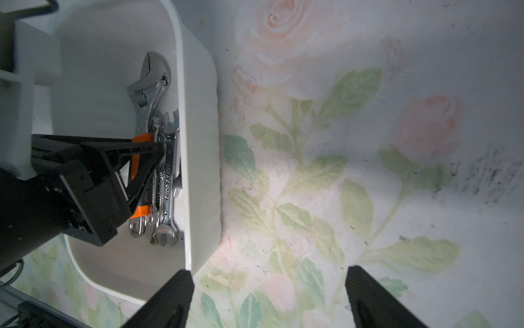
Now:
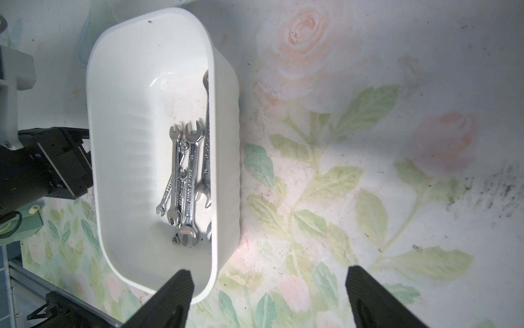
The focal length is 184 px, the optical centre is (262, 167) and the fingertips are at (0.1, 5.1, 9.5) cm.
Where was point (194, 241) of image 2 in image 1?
[173, 241]
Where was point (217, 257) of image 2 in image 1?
[192, 258]
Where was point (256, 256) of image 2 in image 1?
[239, 254]
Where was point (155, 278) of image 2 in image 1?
[131, 282]
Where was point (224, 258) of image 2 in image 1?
[201, 258]
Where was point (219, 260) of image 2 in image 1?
[194, 260]
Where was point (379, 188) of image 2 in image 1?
[364, 177]
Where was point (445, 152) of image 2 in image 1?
[430, 138]
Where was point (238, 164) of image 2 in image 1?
[217, 156]
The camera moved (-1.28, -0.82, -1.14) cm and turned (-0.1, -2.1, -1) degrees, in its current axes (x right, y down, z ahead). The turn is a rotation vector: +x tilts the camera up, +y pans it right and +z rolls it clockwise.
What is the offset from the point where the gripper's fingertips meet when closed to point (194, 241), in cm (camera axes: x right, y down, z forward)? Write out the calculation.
Same point in image 1: (173, 241)
Lens distortion: small
With the camera's turn undone = (173, 241) rotated by (0.1, 2.1, 1) degrees = (180, 238)
Disparity in x = 180 − 194 = -14 px
Pixels from centre = 180 − 262 = -82 px
Depth = (focal length × move right − pixels from centre × move ahead) / disparity = (184 × (-1.28) − (-82) × (-1.14)) / (-14) = (-235.52 − 93.48) / (-14) = -329 / (-14) = 23.5 cm
Right of the camera ≈ -8.8 cm
Down from the camera ≈ 8.8 cm
From the fingertips = (right, down, depth) − fingertips = (-8.8, 8.8, 23.5) − (0.1, 5.1, 9.5) = (-8.9, 3.7, 14.0) cm
Between the fingers? no
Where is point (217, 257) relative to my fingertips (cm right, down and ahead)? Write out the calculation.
Same point in image 1: (192, 258)
Lens distortion: small
With the camera's turn undone = (192, 258) rotated by (0.1, 2.1, 1) degrees = (198, 255)
Disparity in x = 198 − 217 = -19 px
Pixels from centre = 198 − 262 = -64 px
Depth = (focal length × move right − pixels from centre × move ahead) / disparity = (184 × (-1.28) − (-64) × (-1.14)) / (-19) = (-235.52 − 72.96) / (-19) = -308.48 / (-19) = 16.2 cm
Right of the camera ≈ -4.0 cm
Down from the camera ≈ 7.4 cm
From the fingertips = (right, down, depth) − fingertips = (-4.0, 7.4, 16.2) − (0.1, 5.1, 9.5) = (-4.1, 2.3, 6.7) cm
Between the fingers? no
